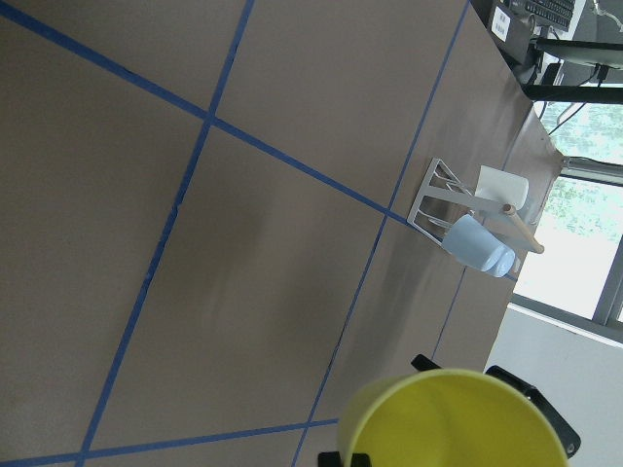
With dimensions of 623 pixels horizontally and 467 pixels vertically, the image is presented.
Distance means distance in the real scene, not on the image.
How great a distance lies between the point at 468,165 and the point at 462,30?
0.903 feet

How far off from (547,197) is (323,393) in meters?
1.001

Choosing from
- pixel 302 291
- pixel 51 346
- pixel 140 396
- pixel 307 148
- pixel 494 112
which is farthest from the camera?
pixel 494 112

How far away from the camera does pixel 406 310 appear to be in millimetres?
937

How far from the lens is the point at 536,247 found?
2.866 feet

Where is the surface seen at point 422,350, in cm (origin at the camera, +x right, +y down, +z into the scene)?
(25.6, 26.5, 104.5)

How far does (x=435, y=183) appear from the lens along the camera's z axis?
0.876 meters

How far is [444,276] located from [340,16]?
0.631m

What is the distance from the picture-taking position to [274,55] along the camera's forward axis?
534mm

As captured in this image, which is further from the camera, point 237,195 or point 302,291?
point 302,291

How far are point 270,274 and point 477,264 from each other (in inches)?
14.60

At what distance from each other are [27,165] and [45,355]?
185 millimetres

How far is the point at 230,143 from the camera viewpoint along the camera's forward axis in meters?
0.523

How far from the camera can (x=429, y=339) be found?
105.5 centimetres

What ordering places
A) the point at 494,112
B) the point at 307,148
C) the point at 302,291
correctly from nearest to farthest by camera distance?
the point at 307,148 < the point at 302,291 < the point at 494,112

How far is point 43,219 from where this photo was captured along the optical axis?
0.404 m

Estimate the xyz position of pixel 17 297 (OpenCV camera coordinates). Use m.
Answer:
(-0.265, 0.055, 0.406)

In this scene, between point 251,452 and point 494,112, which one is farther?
point 494,112

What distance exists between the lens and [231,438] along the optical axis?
26.00 inches

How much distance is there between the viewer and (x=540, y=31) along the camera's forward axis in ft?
4.034

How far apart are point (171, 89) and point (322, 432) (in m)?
0.652

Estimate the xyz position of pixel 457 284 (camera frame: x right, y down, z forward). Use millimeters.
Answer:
(346, 116, 1080)

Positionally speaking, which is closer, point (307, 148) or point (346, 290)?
point (307, 148)
